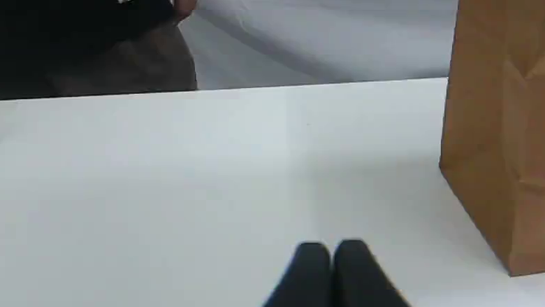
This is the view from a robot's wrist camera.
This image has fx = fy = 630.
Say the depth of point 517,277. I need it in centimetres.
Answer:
I'd say 40.1 centimetres.
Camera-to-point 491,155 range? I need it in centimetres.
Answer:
Maybe 40.6 centimetres.
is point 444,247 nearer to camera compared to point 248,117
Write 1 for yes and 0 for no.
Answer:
1
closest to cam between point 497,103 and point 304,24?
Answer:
I'd say point 497,103.
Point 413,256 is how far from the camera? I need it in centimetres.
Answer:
I'd estimate 42.7 centimetres.
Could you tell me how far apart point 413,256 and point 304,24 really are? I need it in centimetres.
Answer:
I'd say 91.2 centimetres.
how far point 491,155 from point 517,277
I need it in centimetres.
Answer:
Roughly 8.0 centimetres in a straight line.
